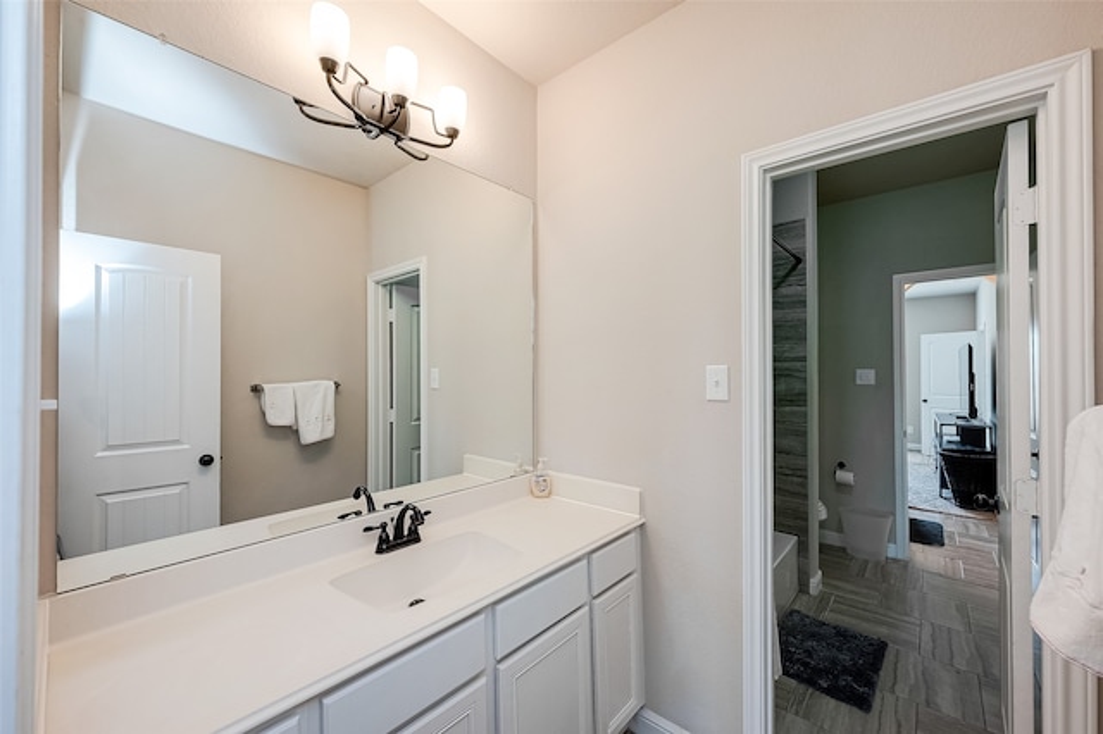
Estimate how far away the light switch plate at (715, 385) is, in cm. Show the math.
Edges: (717, 364), (717, 401)
Physical size: about 12.7 cm
Apparent size = 401 - 364 = 37 px
Focal length: about 450 px
Distance from the camera = focal length * physical size / apparent size = 450 * 12.7 / 37 = 154.5 cm
